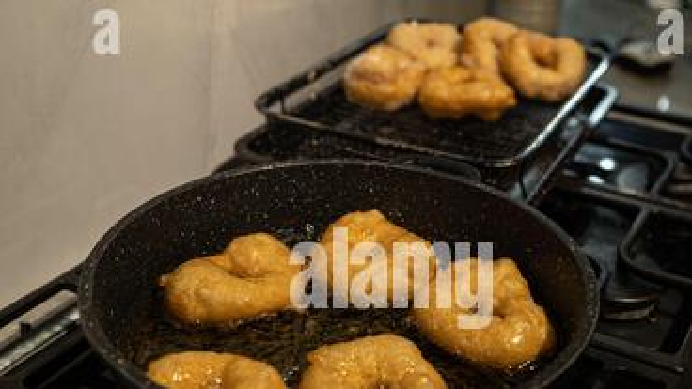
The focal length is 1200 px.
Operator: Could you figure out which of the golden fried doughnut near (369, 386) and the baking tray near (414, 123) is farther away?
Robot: the baking tray
